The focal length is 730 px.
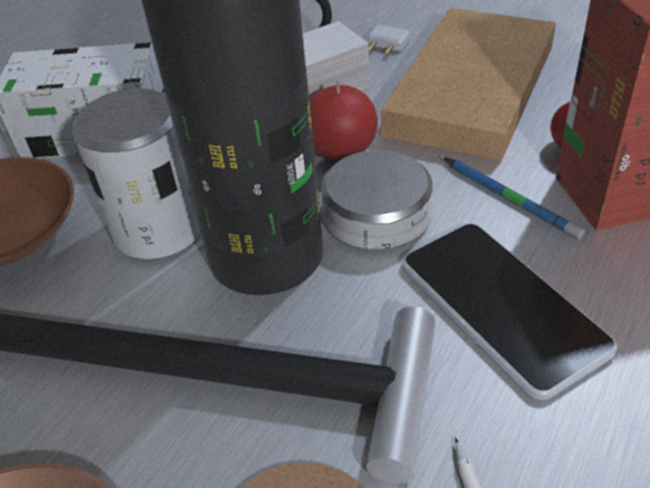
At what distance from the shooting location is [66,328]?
483 mm

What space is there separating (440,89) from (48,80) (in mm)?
338

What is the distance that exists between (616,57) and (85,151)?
0.356 m

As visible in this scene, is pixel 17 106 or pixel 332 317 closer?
pixel 332 317

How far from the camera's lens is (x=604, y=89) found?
49.7 cm

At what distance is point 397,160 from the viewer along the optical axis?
0.572 metres

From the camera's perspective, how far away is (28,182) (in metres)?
0.620

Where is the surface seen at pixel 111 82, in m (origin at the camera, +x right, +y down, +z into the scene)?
(-0.179, -0.134, 0.612)

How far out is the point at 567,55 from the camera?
0.729 metres

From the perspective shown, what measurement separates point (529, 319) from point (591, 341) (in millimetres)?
40

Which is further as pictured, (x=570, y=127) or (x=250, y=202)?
(x=570, y=127)

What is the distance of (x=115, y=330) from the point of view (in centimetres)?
48.1

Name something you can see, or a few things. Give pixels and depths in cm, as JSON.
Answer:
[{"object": "hammer", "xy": [264, 372], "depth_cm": 45.1}, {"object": "box", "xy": [64, 89], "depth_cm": 61.5}, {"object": "can", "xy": [137, 172], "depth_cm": 49.9}]

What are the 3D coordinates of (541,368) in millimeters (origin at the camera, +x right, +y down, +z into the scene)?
(135, 77, 457)

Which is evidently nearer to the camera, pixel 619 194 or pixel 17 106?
pixel 619 194

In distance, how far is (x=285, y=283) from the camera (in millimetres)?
524

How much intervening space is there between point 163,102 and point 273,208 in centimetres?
11.9

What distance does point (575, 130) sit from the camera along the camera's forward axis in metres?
0.548
